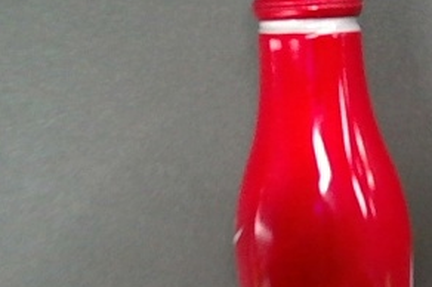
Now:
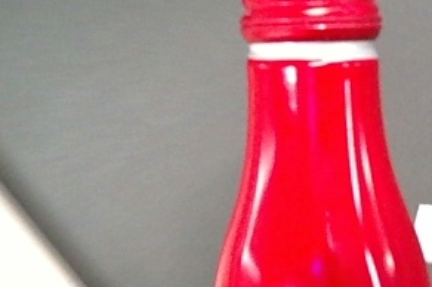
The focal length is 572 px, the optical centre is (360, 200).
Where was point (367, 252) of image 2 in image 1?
moved
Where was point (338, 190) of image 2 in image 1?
moved
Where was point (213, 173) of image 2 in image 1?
out of view
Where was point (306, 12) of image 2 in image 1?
moved
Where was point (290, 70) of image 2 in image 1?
moved
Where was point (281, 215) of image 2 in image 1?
moved
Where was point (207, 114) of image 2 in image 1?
out of view
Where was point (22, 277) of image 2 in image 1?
out of view
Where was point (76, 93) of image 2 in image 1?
out of view
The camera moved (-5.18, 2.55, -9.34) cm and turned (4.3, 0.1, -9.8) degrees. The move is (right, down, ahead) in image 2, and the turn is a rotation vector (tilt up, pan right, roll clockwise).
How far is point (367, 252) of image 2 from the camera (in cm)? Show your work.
In image 1: it moved, so can't triangulate
Depth: about 10.5 cm
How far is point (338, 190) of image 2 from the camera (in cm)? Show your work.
In image 1: it moved, so can't triangulate
Depth: about 10.3 cm
